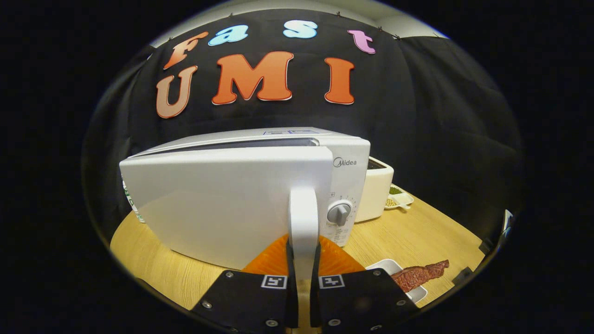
Input: What's the camera depth reading for the small white dish at (x=388, y=266)?
Output: 7.5 inches
Input: I want to know how far the cream box-shaped appliance at (x=376, y=187) is from the camera.
Output: 12.0 inches
Input: depth from camera for the wooden table at (x=417, y=232)
Output: 11.0 inches
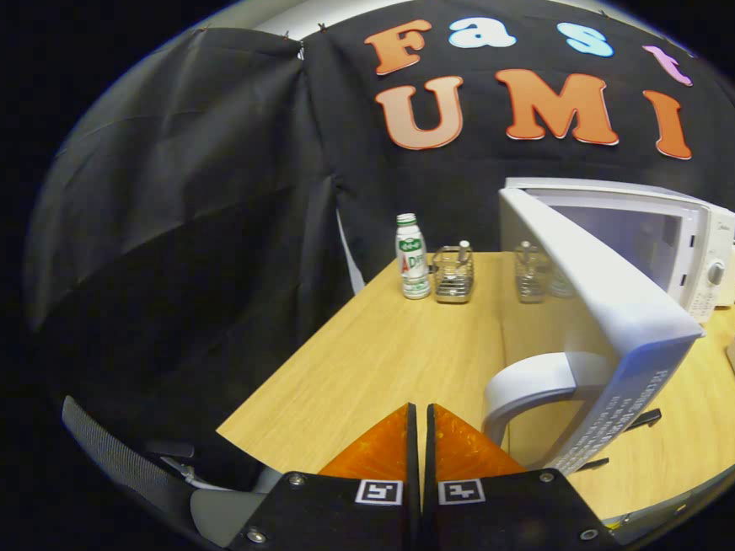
Input: What's the camera depth reading for point (x=477, y=481)?
Output: 2.2 inches
Input: I want to know how far the wooden table at (x=394, y=350) is from the camera.
Output: 16.0 inches
Input: depth from camera for point (x=353, y=352)
Output: 16.5 inches
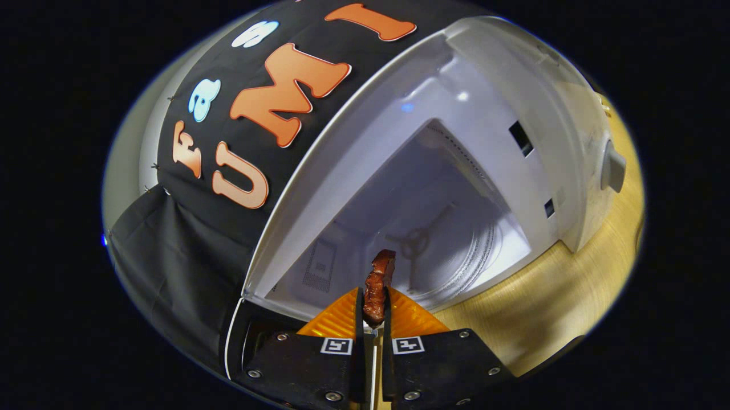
Input: What's the camera depth reading for the small square black-and-white marker at (x=336, y=346)?
Output: 2.3 inches
Input: I want to know how far point (x=454, y=324) is from the camera.
Output: 7.4 inches
Input: depth from camera for the turntable at (x=456, y=256)
Output: 8.7 inches
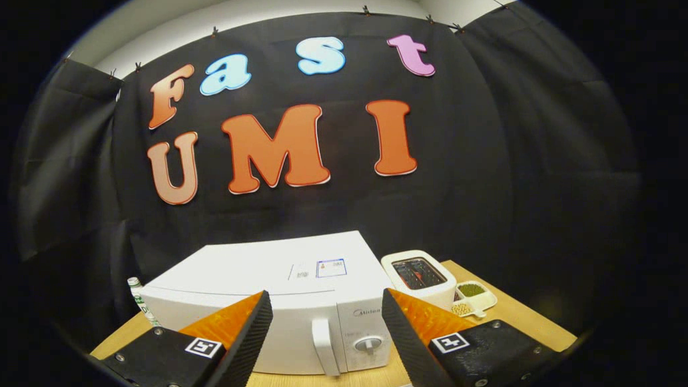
Input: What's the camera depth reading for the small white divided dish at (x=474, y=298)?
Output: 16.1 inches
Input: I want to know how far the white toaster at (x=419, y=276) is from the camera.
Output: 14.2 inches
Input: depth from camera for the microwave oven at (x=260, y=284)
Output: 9.7 inches
